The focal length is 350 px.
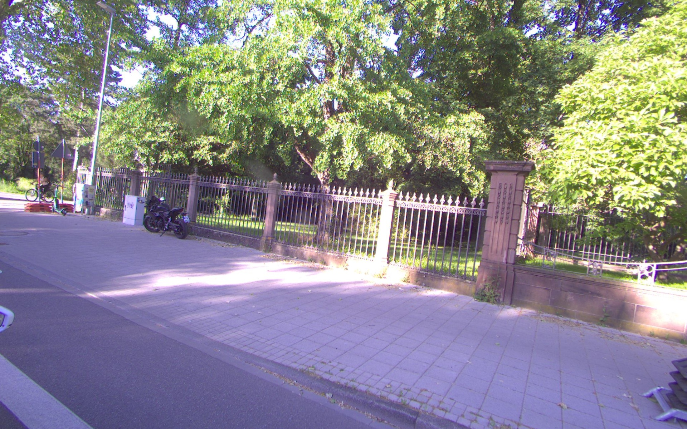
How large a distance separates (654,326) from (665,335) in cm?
19

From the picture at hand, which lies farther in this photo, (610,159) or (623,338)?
(623,338)

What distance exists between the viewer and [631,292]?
6.02m

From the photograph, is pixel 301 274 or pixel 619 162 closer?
pixel 619 162

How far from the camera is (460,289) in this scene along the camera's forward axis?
7.44m

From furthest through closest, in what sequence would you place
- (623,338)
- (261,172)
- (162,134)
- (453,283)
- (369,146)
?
(261,172) → (162,134) → (369,146) → (453,283) → (623,338)

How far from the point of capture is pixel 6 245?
812 cm

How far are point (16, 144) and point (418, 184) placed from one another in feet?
300

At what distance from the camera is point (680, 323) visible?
18.6 ft

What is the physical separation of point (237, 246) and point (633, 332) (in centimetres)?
933

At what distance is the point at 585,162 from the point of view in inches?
219

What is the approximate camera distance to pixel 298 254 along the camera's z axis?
967cm

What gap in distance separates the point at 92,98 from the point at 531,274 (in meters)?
24.8

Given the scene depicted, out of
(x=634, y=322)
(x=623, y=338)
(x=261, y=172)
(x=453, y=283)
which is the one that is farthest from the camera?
(x=261, y=172)

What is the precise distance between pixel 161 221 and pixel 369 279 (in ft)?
23.6

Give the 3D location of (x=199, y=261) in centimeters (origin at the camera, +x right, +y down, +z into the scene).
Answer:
(-338, 84, 817)

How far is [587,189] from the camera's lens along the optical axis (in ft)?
17.6

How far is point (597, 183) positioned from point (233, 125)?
8942 mm

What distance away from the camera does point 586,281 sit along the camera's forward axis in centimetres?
630

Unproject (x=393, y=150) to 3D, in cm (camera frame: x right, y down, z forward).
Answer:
(119, -175, 869)

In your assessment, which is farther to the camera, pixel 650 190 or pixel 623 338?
pixel 623 338

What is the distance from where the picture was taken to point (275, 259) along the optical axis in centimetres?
932

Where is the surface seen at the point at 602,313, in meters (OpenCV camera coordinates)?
(4.51, 1.51, 6.17)
